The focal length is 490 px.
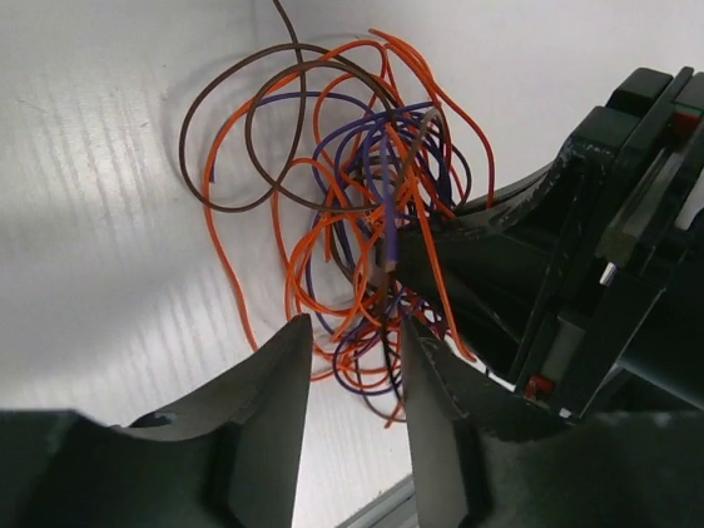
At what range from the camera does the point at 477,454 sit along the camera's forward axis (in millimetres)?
55

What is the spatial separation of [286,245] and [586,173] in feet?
0.397

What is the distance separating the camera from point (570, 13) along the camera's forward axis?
0.965ft

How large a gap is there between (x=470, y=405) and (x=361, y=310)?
13.9 cm

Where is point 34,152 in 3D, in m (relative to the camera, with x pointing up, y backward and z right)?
(0.033, -0.144, -0.095)

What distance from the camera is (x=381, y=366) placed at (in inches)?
9.54

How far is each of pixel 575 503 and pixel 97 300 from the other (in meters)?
0.160

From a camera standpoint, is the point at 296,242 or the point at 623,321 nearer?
the point at 623,321

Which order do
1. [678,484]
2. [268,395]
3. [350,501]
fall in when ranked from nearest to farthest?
[678,484] → [268,395] → [350,501]

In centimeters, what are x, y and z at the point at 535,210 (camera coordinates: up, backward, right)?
(1.5, -13.3, 4.9)

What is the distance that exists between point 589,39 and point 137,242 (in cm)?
29.8

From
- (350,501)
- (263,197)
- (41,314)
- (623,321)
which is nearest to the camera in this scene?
(623,321)

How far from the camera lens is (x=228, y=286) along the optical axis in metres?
0.188

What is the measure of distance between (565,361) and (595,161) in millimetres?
64

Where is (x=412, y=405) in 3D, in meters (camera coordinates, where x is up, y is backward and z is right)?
(-0.037, -0.126, 0.015)

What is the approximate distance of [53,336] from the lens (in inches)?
6.04

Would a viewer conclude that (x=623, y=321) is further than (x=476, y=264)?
No

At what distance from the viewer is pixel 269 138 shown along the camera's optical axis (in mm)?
189

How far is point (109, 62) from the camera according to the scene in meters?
0.152

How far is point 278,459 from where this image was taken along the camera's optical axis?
9.9 centimetres

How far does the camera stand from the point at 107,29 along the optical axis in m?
0.150

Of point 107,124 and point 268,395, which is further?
point 107,124

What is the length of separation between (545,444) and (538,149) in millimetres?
283
